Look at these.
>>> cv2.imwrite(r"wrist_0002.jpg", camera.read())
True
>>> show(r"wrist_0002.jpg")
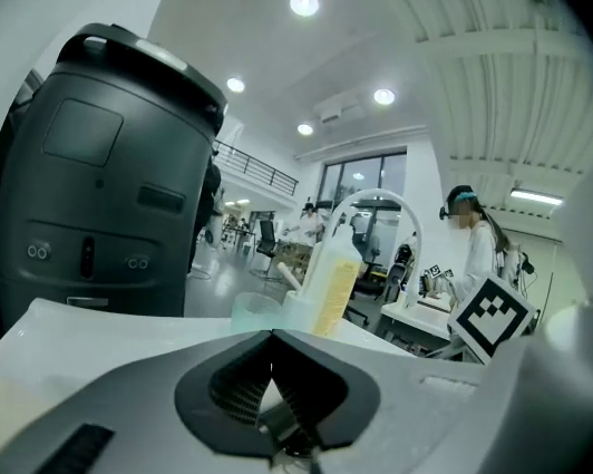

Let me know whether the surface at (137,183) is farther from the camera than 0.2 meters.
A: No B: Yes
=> B
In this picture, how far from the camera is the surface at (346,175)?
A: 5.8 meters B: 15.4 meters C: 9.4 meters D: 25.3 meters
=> A
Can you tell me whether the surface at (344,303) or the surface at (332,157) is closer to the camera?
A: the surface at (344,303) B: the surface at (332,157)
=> A
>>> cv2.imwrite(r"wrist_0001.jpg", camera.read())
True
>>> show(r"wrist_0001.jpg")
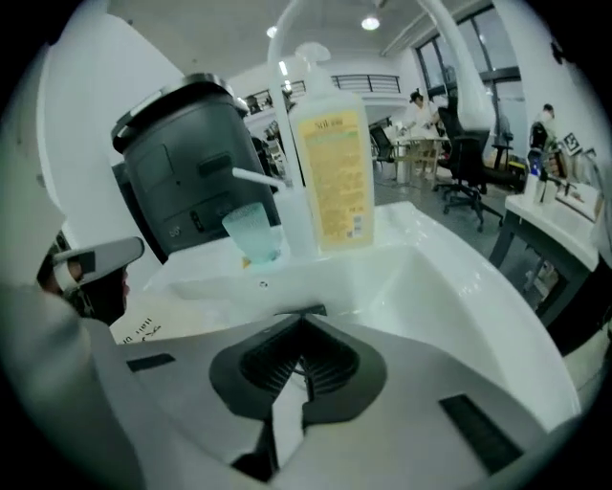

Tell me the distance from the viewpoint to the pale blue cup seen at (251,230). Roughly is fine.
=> 0.2 meters
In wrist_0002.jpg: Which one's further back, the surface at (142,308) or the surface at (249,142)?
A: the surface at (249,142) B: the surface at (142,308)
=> A
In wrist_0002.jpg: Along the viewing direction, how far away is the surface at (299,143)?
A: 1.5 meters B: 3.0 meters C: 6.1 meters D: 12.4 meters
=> C
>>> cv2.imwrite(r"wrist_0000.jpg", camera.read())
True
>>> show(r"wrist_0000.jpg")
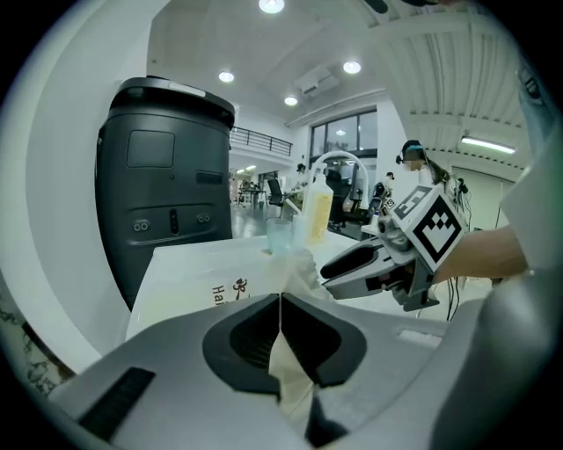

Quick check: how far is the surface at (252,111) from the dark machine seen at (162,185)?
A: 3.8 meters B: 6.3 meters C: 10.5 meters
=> B
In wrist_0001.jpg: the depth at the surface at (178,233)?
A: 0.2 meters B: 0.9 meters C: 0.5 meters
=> C
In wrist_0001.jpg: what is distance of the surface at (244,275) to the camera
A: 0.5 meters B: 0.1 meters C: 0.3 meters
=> C
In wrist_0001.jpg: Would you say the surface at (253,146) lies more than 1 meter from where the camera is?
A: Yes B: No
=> B
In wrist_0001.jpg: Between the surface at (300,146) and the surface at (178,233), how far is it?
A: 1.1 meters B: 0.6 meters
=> B
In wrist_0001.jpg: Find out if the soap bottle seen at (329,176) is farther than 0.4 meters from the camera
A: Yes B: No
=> B
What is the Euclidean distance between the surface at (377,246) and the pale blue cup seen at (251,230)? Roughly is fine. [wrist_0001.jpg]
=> 0.2 meters
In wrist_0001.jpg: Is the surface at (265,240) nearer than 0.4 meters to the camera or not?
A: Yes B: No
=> A
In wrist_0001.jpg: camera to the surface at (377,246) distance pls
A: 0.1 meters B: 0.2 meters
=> B
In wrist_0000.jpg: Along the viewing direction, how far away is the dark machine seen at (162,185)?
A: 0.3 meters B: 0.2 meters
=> A
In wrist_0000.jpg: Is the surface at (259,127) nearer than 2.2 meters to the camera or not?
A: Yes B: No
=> B
